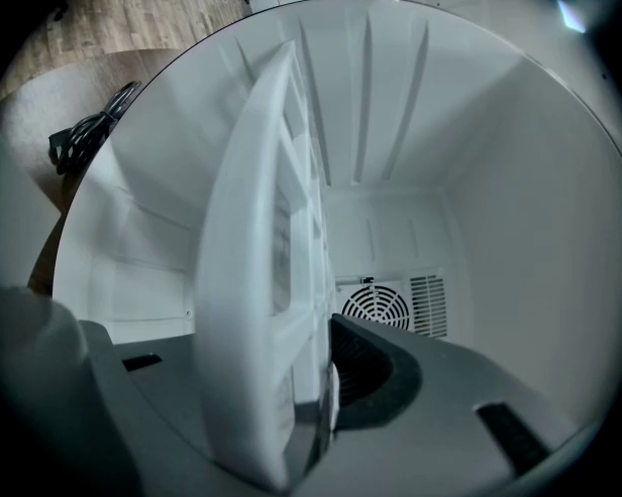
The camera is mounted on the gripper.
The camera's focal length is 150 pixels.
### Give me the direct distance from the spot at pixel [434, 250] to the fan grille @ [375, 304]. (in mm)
approximately 107mm

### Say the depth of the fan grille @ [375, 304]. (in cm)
approximately 16.7cm

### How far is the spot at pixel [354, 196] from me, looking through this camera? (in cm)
approximately 20.1cm

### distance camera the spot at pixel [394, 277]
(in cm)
approximately 17.2cm

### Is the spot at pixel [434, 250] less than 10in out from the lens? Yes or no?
yes

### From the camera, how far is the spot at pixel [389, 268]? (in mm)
approximately 176mm

